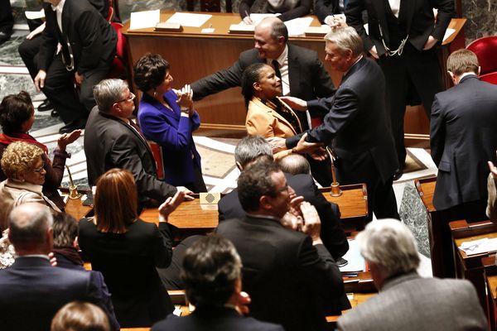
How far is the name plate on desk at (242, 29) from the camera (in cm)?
1514.1
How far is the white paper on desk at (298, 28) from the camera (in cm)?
1528.9
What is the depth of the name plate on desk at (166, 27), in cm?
1566.4
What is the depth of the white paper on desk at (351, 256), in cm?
912.5
